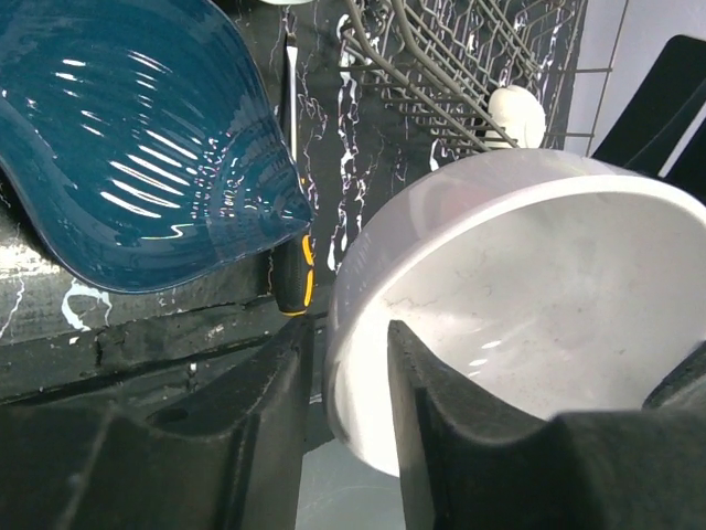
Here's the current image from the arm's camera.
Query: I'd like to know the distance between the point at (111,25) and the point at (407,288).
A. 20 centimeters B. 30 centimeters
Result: A. 20 centimeters
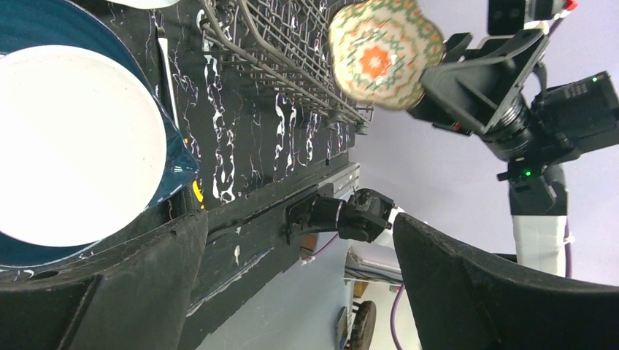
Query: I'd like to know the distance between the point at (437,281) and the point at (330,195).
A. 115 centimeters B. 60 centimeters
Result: B. 60 centimeters
